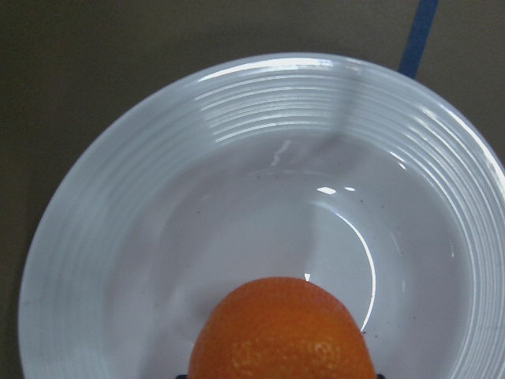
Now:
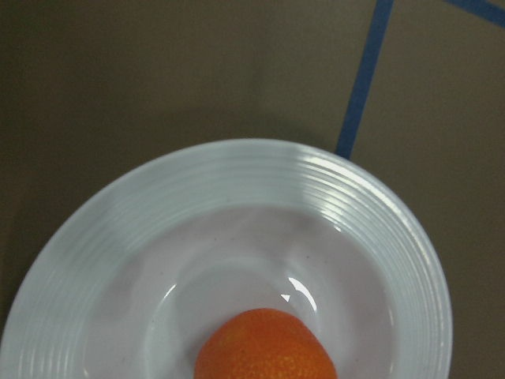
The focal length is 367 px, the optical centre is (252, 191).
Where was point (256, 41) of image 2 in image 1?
out of view
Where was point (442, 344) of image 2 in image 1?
out of view
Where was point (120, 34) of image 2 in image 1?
out of view
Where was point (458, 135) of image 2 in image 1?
out of view
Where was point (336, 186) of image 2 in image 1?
[403, 112]
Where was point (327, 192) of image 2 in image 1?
[392, 119]
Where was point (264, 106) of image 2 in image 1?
[314, 27]
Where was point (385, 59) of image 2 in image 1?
out of view
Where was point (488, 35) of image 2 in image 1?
out of view
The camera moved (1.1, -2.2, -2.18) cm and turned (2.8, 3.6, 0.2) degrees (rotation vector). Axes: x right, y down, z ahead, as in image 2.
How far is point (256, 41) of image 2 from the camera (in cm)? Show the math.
Match in image 1: out of view, so can't triangulate
Estimated depth: about 19.2 cm
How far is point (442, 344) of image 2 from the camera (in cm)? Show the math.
Match in image 1: out of view, so can't triangulate
Estimated depth: about 19.3 cm
